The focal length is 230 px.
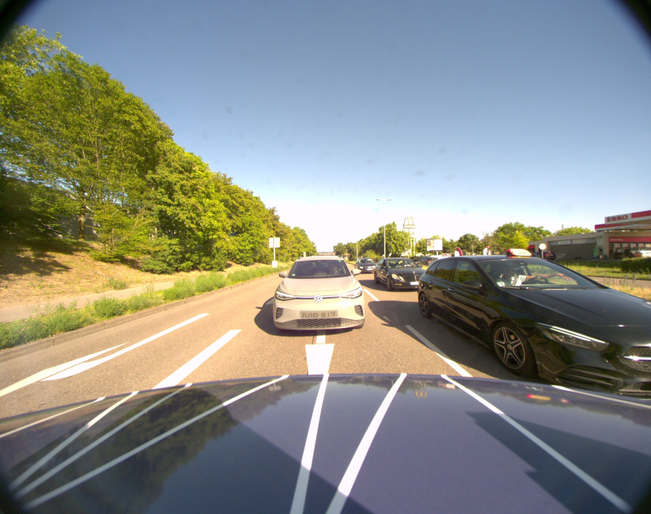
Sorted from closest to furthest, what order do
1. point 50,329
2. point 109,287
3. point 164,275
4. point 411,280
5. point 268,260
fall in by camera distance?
1. point 50,329
2. point 411,280
3. point 109,287
4. point 164,275
5. point 268,260

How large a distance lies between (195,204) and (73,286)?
705cm

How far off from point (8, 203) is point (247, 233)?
786 inches

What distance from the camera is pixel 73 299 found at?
343 inches

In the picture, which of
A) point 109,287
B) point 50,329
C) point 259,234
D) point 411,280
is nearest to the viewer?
point 50,329

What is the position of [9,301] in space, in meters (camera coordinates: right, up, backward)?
(-10.28, -1.36, -7.41)

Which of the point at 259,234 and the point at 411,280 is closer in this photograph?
the point at 411,280

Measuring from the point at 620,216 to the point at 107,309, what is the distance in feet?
151

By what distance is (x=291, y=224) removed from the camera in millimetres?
79365

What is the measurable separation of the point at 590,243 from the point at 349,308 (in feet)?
172

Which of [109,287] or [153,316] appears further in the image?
[109,287]

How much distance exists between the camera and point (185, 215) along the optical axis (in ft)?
46.1

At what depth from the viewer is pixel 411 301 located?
27.6 ft

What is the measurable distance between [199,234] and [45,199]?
21.7ft

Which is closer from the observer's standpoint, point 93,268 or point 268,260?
point 93,268

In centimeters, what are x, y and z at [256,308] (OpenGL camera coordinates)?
(-248, -171, -807)

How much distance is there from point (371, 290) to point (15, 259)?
15.7 meters

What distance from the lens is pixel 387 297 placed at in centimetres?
928

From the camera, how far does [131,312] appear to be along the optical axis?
21.2ft

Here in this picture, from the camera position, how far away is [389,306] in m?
7.63

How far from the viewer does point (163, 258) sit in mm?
14492

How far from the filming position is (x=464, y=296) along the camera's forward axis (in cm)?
367

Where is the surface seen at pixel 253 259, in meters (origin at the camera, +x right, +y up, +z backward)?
(-10.31, -0.03, -32.35)
